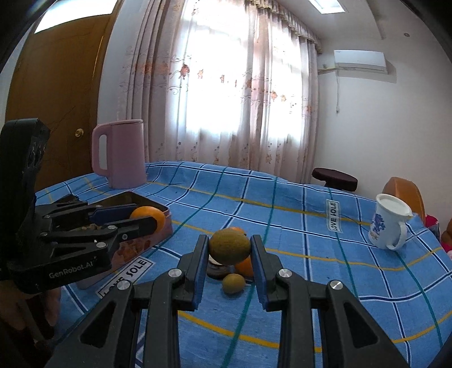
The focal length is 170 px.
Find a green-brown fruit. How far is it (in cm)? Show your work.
Location: (229, 247)
Opposite edges: (229, 228), (229, 265)
Size in the image = 265 - 228 = 37 px
Real size ≈ 2.5 cm
Distance = focal length · real size / size in the image = 170 · 2.5 / 37 = 11.5 cm
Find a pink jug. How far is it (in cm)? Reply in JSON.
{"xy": [126, 166], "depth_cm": 46.5}
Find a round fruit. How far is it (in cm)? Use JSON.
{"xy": [143, 211], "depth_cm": 15.8}
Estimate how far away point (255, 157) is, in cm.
163.3
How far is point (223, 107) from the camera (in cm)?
128.6
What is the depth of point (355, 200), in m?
0.360
